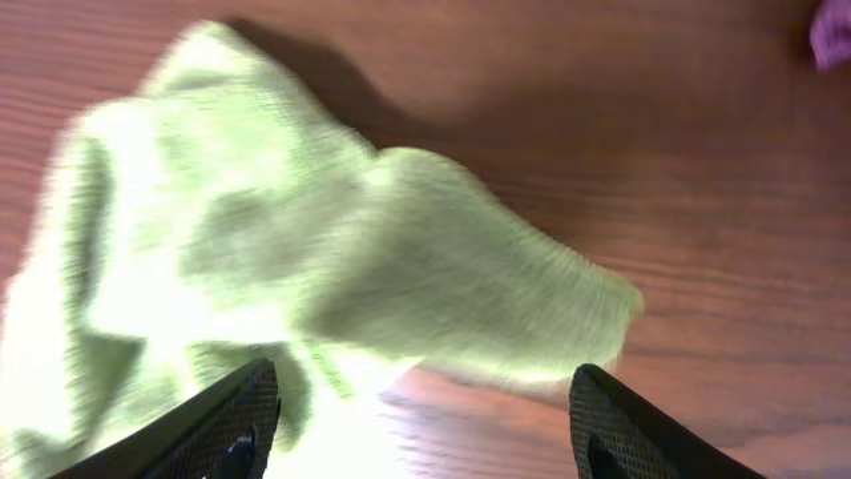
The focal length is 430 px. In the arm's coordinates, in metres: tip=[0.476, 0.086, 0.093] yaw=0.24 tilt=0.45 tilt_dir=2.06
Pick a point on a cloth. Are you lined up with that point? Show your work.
Cloth: at (184, 234)
Going straight down, the gripper lands at: (449, 315)
Offset right in the picture ≈ -0.118 m
Offset up in the picture ≈ 0.036 m
Picture right, in the arm's axes = (cos(yaw), sin(yaw)) = (cos(0.24), sin(0.24)) = (0.971, 0.238)
Picture up, in the arm's axes = (-sin(yaw), cos(yaw)) = (-0.238, 0.971)
Move = offset right × picture right + offset up × picture up = -0.118 × (0.971, 0.238) + 0.036 × (-0.238, 0.971) = (-0.123, 0.007) m
Goal = tip + move = (0.476, 0.086) + (-0.123, 0.007) = (0.353, 0.093) m
Distance to move = √((-0.123)² + 0.007²) = 0.123 m
Lined up (within 0.02 m)? 0.123 ≥ 0.02, so no
